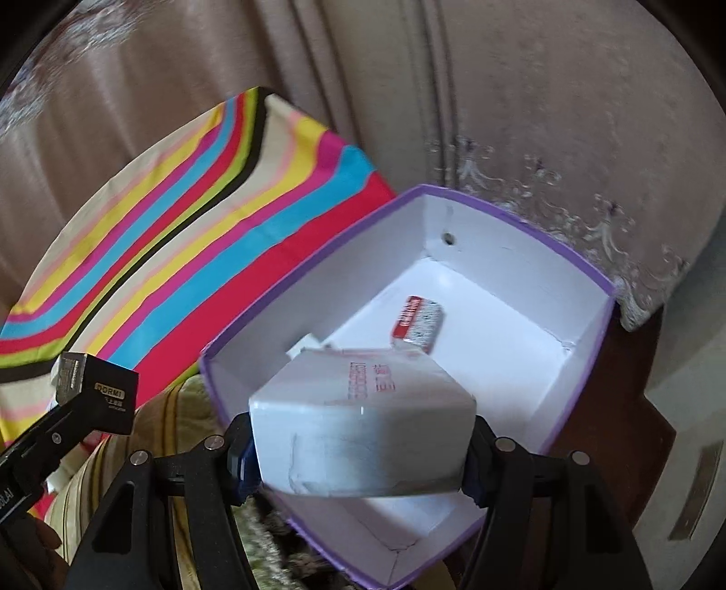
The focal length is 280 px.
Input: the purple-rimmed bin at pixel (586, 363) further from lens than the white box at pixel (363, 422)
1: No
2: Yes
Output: 2: Yes
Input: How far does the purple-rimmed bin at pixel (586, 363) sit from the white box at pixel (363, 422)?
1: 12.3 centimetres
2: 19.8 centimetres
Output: 2: 19.8 centimetres
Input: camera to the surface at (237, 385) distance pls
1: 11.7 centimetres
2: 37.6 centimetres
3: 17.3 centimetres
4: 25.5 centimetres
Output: 4: 25.5 centimetres
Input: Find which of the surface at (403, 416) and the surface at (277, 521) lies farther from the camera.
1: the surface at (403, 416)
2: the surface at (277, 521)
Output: 2: the surface at (277, 521)
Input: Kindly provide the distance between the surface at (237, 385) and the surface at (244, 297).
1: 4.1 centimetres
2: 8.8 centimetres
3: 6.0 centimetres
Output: 2: 8.8 centimetres
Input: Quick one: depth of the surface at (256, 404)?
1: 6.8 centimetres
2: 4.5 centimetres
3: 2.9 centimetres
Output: 1: 6.8 centimetres
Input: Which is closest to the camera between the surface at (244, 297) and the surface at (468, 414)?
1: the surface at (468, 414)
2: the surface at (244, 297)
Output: 1: the surface at (468, 414)
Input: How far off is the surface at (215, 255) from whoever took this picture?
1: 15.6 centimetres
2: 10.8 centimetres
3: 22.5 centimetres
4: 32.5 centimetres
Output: 4: 32.5 centimetres
